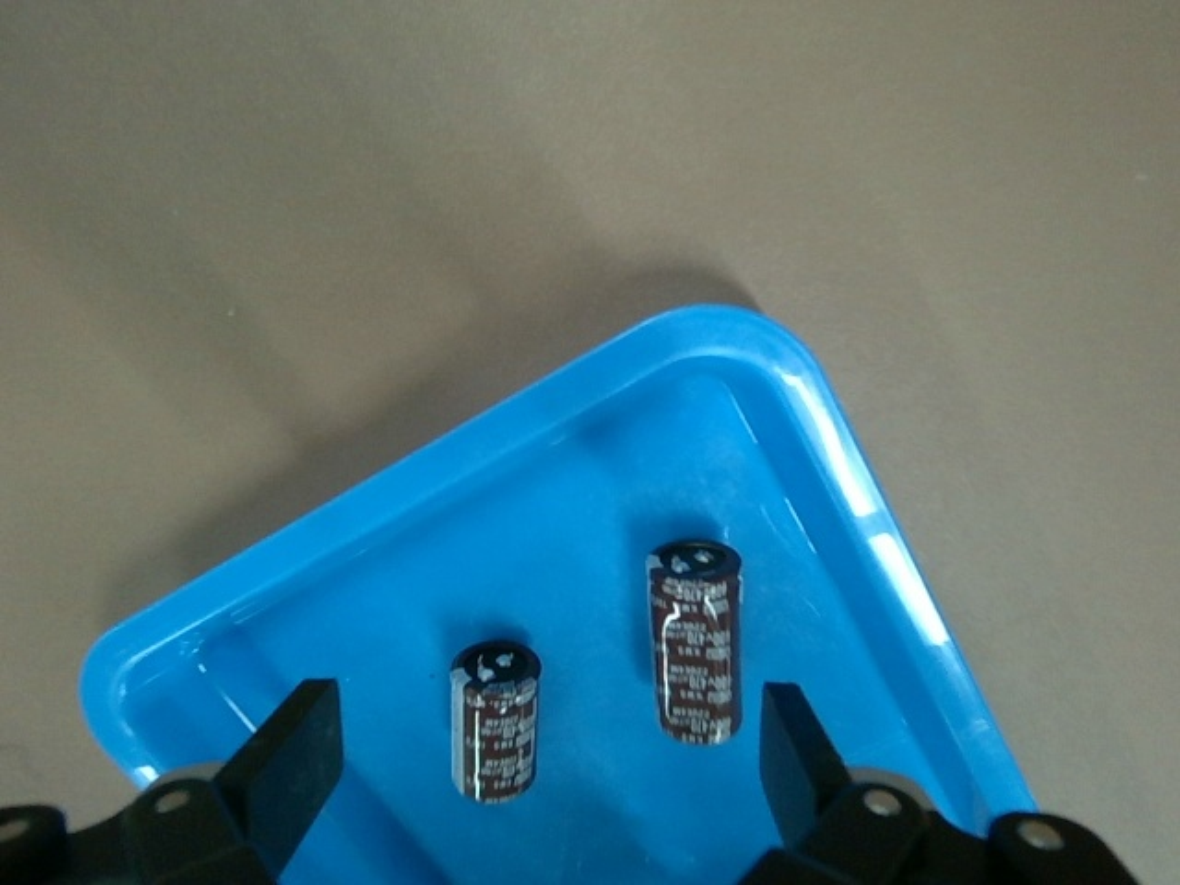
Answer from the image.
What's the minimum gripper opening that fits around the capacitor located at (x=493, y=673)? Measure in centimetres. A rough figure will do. My estimate is 3 cm.
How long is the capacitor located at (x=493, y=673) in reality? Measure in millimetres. Roughly 53 mm.
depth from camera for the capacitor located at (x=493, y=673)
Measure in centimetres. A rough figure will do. The capacitor located at (x=493, y=673) sits about 24 cm away.
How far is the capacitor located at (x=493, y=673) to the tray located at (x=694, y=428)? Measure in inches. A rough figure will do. About 4 in.
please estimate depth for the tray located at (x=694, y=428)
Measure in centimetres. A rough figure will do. 23 cm from the camera.
